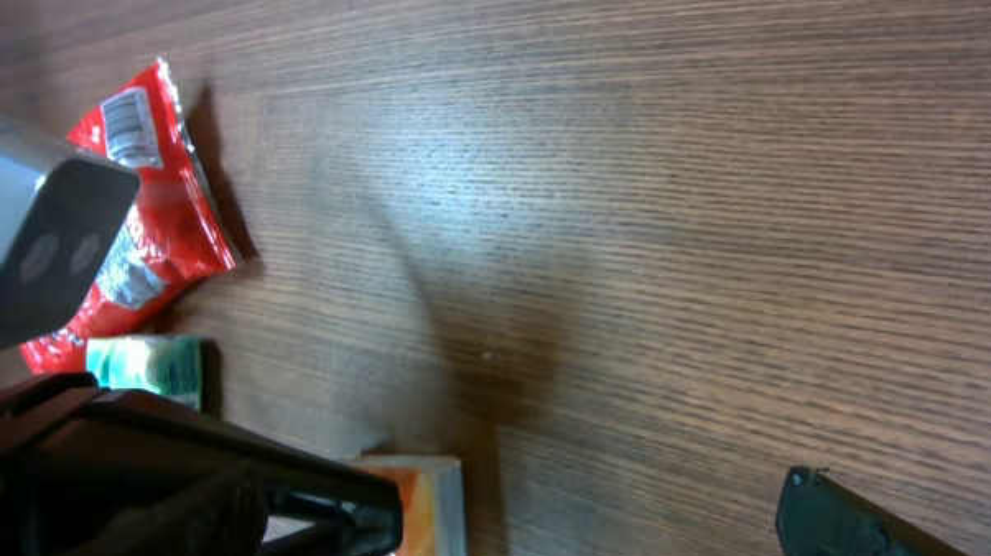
| L/R of the packet at x=173, y=249 w.r.t. gripper | Left |
| forward TCP travel left to the packet at x=173, y=249 | 5.6 inches |
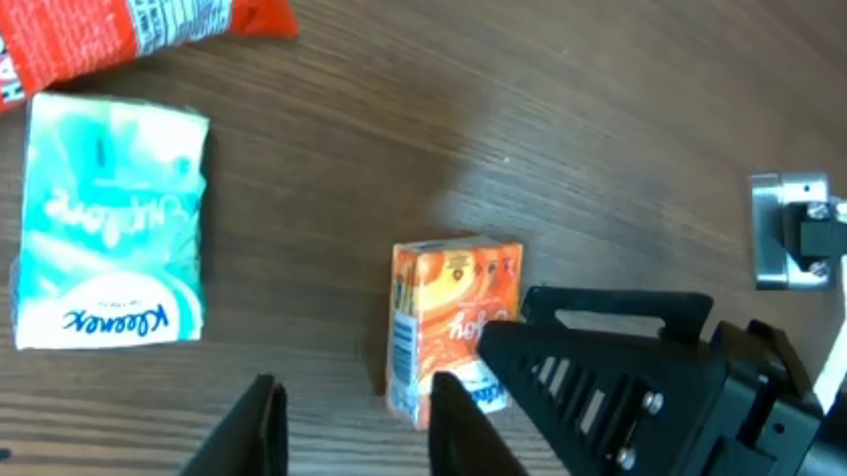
| L/R of the packet at x=458, y=277 w.r.t. gripper | Right |
| forward TCP travel left to the Kleenex pack | 3.4 inches |
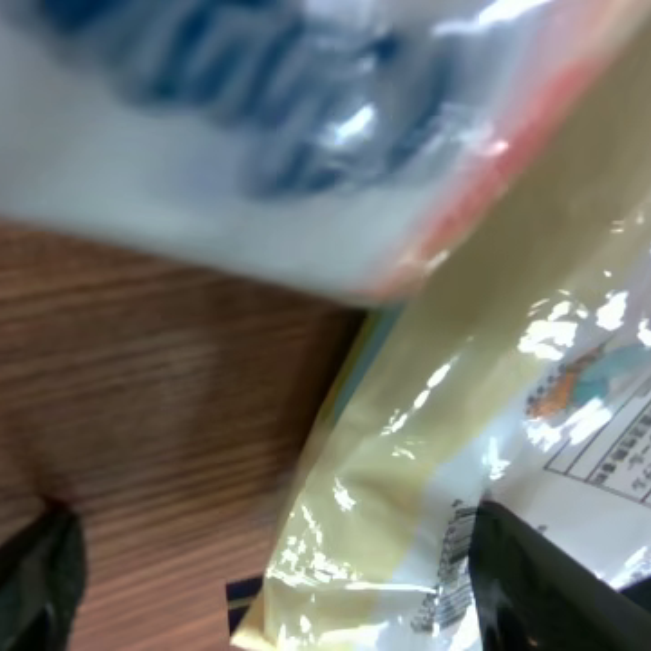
| L/R of the packet at x=608, y=367 w.r.t. gripper | Right |
| forward TCP travel left to the packet at x=608, y=367 | 0.7 inches |
